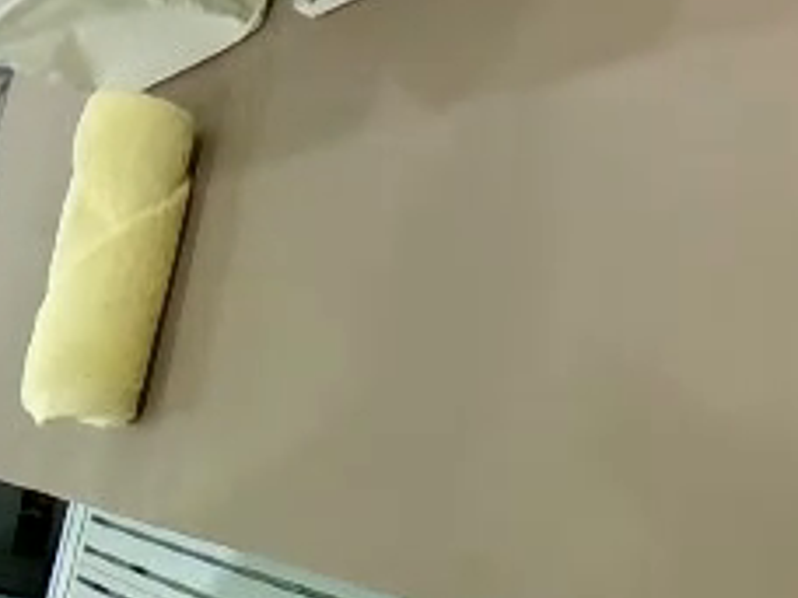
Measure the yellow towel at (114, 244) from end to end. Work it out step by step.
Real size ≈ 21.0 cm
Edge pixels: (76, 418), (147, 97)
Apparent size = √((147 - 76)² + (418 - 97)²) = 329 px
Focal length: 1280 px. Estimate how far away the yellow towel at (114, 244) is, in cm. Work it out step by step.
Distance = focal length · real size / apparent size = 1280 · 21.0 / 329 = 81.7 cm
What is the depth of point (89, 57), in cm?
90.8
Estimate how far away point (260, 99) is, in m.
0.772
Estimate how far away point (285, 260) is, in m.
0.696
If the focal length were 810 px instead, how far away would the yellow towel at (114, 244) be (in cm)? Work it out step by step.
Distance = focal length · real size / apparent size = 810 · 21.0 / 329 = 51.7 cm
